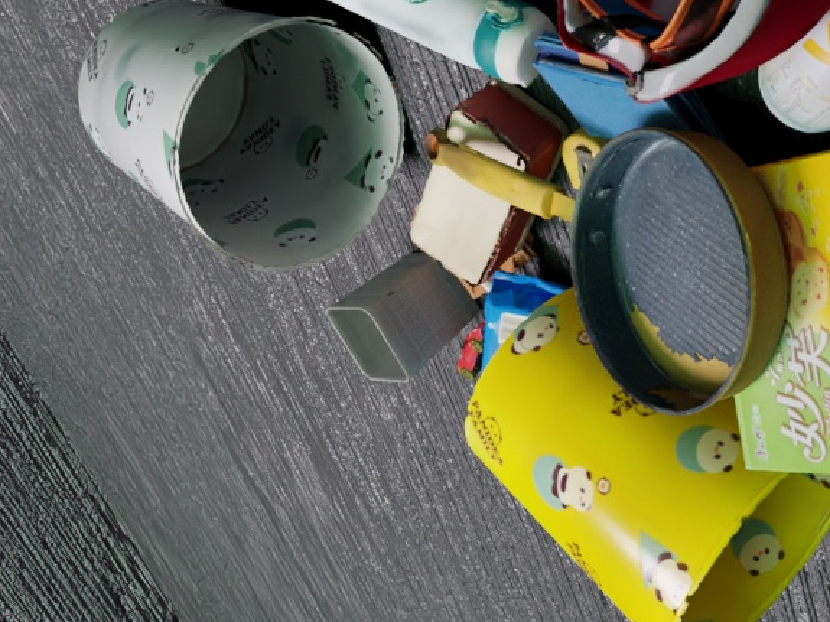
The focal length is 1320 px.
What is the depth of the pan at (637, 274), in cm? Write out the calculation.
Edge pixels: (442, 131), (677, 413)
Physical size ≈ 26.6 cm
Size in the image = √((677 − 442)² + (413 − 131)²) = 367 px
Depth = focal length × physical size ÷ size in the image = 1320 × 26.6 ÷ 367 = 95.7 cm
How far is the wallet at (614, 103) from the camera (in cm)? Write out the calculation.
Edge pixels: (535, 55), (718, 134)
Physical size ≈ 14.4 cm
Size in the image = √((718 − 535)² + (134 − 55)²) = 199 px
Depth = focal length × physical size ÷ size in the image = 1320 × 14.4 ÷ 199 = 95.5 cm
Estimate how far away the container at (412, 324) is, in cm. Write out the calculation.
Edge pixels: (352, 357), (463, 284)
Physical size ≈ 13.4 cm
Size in the image = √((463 − 352)² + (357 − 284)²) = 133 px
Depth = focal length × physical size ÷ size in the image = 1320 × 13.4 ÷ 133 = 133.0 cm
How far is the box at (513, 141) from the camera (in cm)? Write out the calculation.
Edge pixels: (523, 92), (446, 271)
Physical size ≈ 16.4 cm
Size in the image = √((523 − 446)² + (271 − 92)²) = 195 px
Depth = focal length × physical size ÷ size in the image = 1320 × 16.4 ÷ 195 = 111.0 cm
